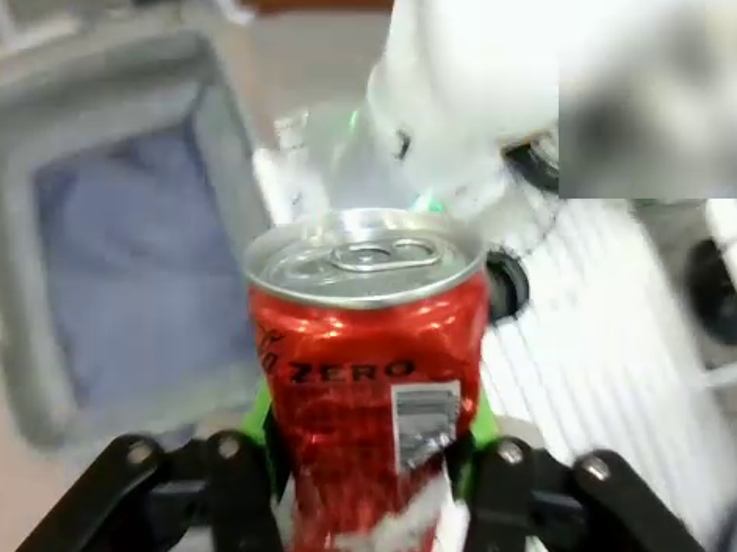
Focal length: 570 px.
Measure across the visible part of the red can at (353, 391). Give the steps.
Physical size ~ 4.2 cm
Opposite edges: (272, 399), (479, 380)
Apparent size = sqrt((479 - 272)**2 + (399 - 380)**2) = 208 px
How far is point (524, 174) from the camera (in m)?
0.66
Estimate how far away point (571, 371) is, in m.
0.57
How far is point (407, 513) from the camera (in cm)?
11.9
